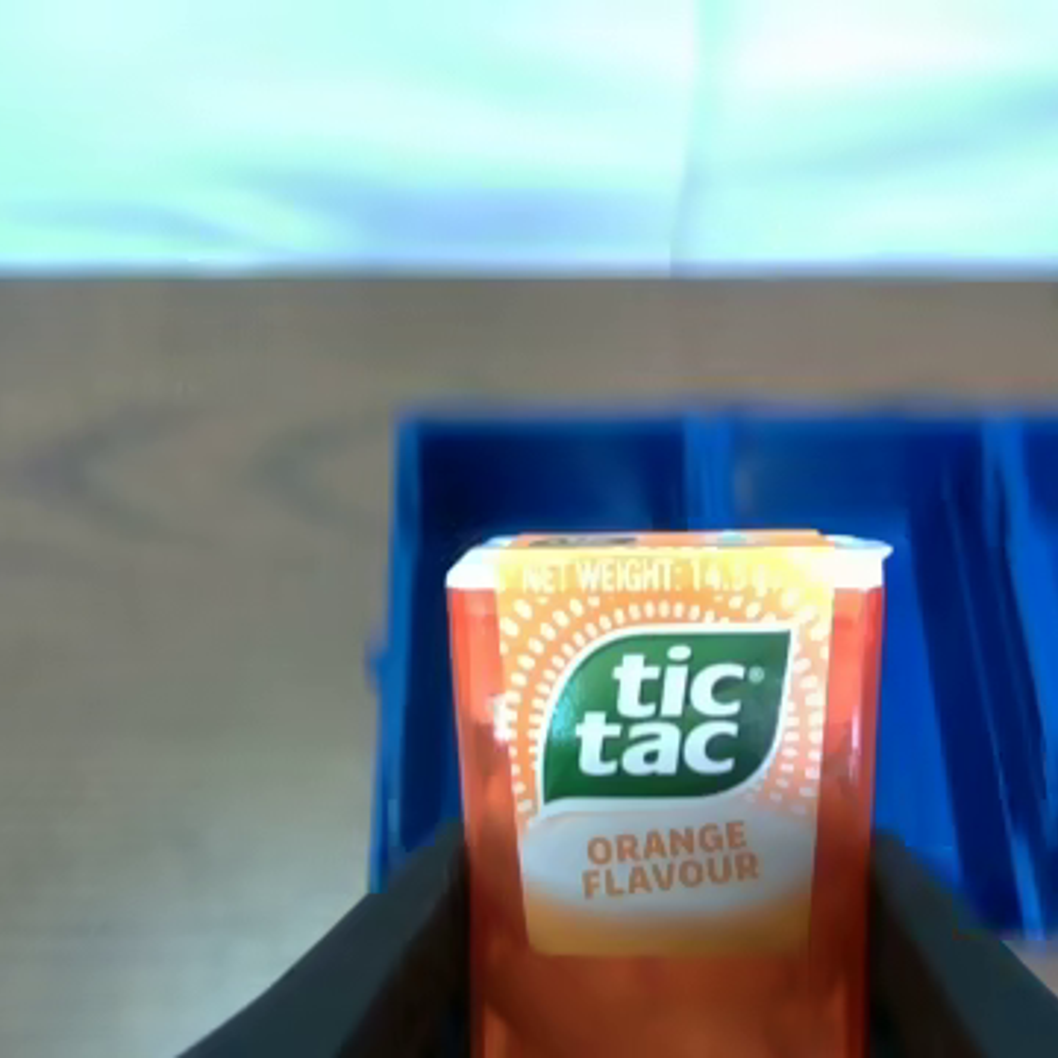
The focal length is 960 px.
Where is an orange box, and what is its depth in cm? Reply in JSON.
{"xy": [665, 650], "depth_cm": 8.0}
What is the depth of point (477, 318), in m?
0.417
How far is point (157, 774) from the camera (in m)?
0.331
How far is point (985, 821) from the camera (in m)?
0.316
